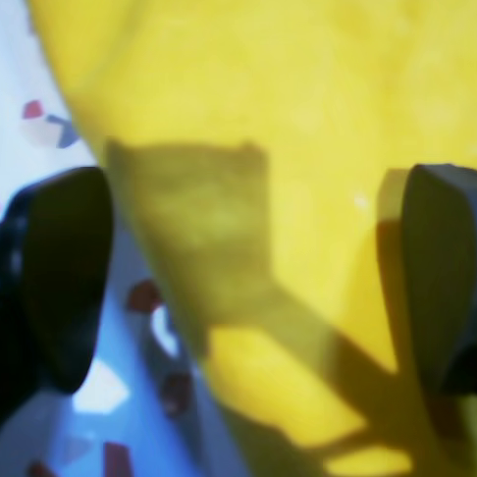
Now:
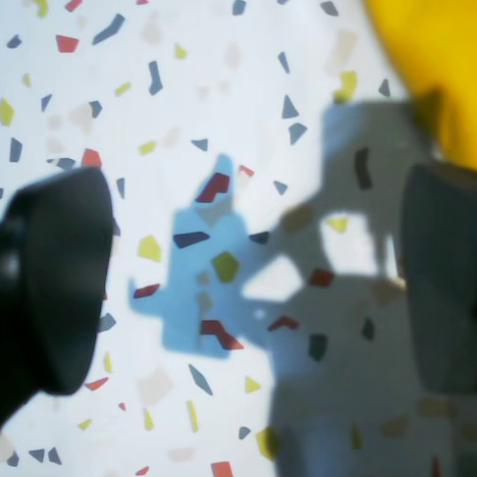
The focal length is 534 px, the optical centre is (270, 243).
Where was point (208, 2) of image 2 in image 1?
out of view
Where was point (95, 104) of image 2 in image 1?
out of view
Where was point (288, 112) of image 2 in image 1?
out of view
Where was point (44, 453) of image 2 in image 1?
out of view
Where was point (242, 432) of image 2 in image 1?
out of view
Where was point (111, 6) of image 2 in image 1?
out of view
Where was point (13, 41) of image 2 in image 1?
out of view
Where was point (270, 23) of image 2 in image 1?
out of view
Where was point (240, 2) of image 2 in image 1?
out of view
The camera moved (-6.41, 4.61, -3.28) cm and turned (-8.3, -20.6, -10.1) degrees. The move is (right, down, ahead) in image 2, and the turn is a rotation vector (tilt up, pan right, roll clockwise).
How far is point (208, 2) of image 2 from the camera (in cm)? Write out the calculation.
Same point in image 1: out of view, so can't triangulate
Depth by eye ~ 21.5 cm
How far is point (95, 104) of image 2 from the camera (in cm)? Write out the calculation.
Same point in image 1: out of view, so can't triangulate
Depth by eye ~ 24.0 cm
